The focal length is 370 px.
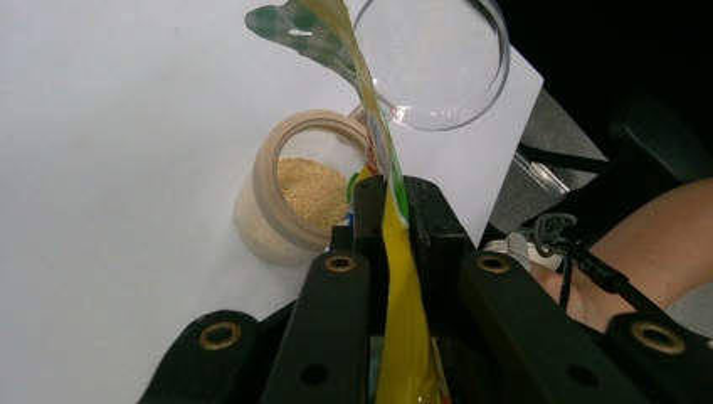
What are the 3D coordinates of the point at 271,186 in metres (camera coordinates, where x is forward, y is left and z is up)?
(0.185, 0.043, 0.008)

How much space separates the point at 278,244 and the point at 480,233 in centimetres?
21.9

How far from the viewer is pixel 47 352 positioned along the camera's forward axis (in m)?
0.20

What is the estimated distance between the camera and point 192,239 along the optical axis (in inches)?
9.77

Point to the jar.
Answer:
(290, 191)

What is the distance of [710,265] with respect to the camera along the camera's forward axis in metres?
0.28

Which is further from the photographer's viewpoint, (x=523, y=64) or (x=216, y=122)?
(x=523, y=64)

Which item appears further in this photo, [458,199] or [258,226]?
[458,199]

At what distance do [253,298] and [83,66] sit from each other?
0.20 metres

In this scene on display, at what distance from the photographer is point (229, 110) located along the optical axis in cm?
28.3

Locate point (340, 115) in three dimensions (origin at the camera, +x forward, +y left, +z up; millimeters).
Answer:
(214, 9, 51)

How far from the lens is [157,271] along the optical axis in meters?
0.23

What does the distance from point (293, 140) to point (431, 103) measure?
0.423 feet

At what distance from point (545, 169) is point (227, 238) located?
4.585 feet

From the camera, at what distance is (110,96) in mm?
249

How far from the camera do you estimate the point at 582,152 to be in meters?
1.46

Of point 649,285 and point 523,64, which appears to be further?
point 523,64

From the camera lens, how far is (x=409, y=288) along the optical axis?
80 millimetres
